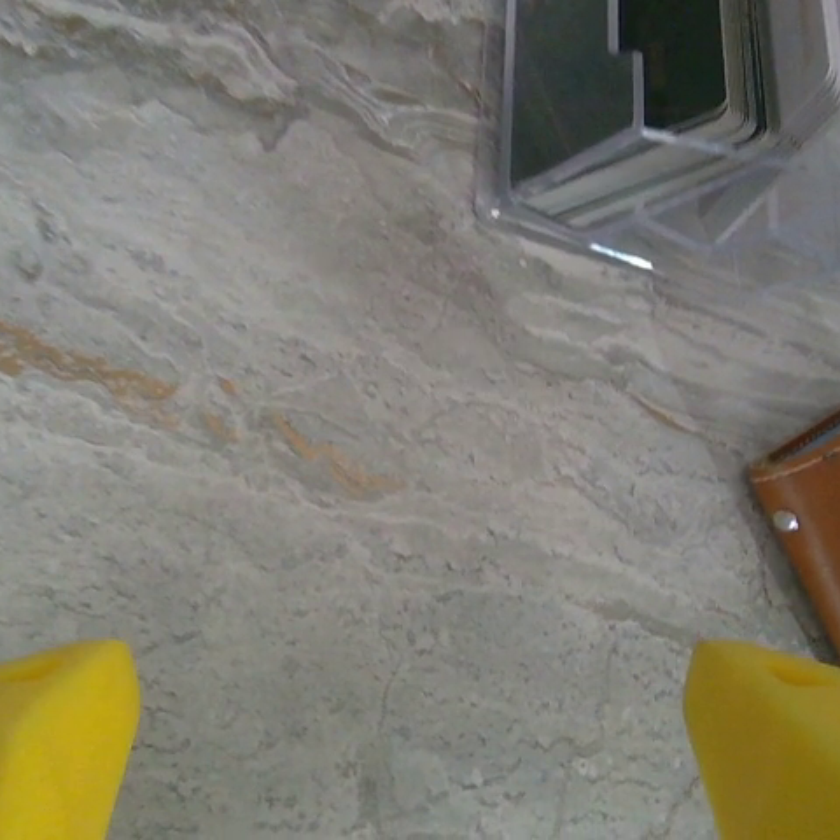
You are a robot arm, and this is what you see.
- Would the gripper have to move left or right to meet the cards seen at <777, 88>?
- Right, no doubt.
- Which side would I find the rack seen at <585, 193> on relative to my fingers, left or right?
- Going by the photo, right.
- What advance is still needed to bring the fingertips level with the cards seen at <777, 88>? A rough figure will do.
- Around 4 inches to go.
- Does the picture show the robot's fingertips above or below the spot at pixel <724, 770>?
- In the picture, the robot's fingertips are above the spot at pixel <724, 770>.
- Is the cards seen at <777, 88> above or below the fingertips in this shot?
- The cards seen at <777, 88> appears above the fingertips in the shot.
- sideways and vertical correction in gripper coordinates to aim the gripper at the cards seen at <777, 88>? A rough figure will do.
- Go 3 inches to the right and 3 inches up.
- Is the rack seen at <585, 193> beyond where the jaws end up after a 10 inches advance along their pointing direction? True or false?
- false
